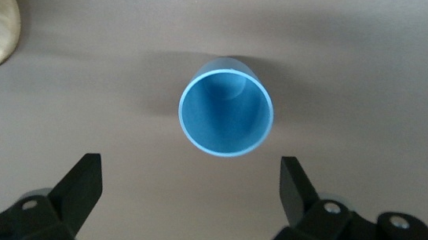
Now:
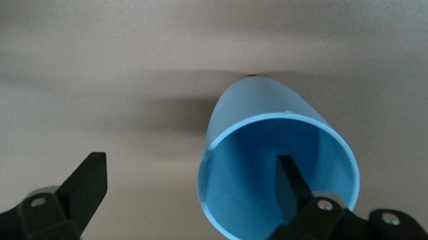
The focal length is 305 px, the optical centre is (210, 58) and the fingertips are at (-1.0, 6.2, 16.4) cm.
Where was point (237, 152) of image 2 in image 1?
[205, 96]
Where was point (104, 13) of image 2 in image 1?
[124, 9]
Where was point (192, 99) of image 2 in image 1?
[181, 71]
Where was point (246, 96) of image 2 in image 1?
[214, 65]
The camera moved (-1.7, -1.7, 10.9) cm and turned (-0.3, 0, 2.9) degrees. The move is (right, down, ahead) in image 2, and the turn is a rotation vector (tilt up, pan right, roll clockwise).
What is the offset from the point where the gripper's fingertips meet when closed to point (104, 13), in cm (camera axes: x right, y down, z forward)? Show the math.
Same point in image 1: (124, 9)
Lens distortion: small
Without the rotation = (124, 9) rotated by (0.3, 0, -2.9) degrees = (122, 12)
Shift in x = 122 - 104 = 18 px
Pixels from centre = 122 - 210 = -88 px
Depth = (focal length * move right - pixels from centre * move ahead) / shift = (305 * (-1.7) - (-88) * 10.9) / 18 = (-518.5 - (-959.2)) / 18 = 440.7 / 18 = 24.5 cm
Right of the camera = (x - centre x) * depth / focal length = (104 - 210) * 24.5 / 305 = -8.5 cm
Down from the camera = (y - centre y) * depth / focal length = (13 - 58) * 24.5 / 305 = -3.6 cm
Offset = (right, down, depth) - fingertips = (-8.5, -3.6, 24.5) - (-1.0, 6.2, 16.4) = (-7.5, -9.8, 8.1) cm
Would closing now pinch that exact spot? no
